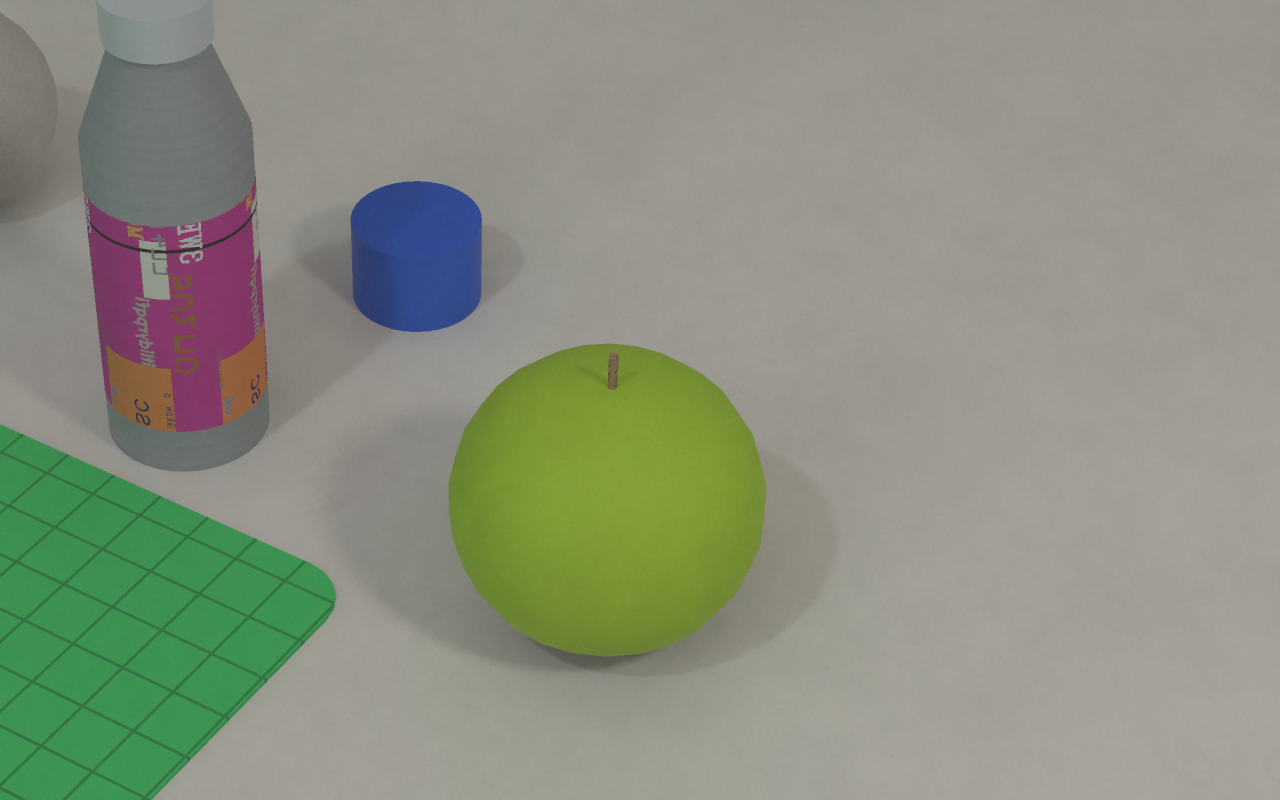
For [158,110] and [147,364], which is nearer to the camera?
[158,110]

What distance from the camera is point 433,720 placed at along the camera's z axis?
27.97 inches

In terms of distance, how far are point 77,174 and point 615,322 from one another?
0.189m

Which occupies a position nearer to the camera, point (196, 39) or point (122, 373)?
point (196, 39)

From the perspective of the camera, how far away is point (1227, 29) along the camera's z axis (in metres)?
0.989

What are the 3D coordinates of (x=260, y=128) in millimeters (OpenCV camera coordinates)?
(-127, -91, 916)

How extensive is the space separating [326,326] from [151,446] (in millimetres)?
81

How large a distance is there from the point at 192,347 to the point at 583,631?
0.143 metres

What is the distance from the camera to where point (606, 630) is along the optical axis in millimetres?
695

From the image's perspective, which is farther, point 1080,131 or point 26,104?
point 1080,131

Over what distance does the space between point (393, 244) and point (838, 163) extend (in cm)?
17.1

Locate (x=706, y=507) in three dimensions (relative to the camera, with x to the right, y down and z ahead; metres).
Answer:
(0.017, 0.027, 0.688)

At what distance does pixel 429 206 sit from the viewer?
837mm

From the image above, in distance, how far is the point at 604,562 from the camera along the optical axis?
0.682 metres

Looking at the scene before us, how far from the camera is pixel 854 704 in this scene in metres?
0.721

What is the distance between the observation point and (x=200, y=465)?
0.781m

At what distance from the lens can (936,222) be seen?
89.0 centimetres
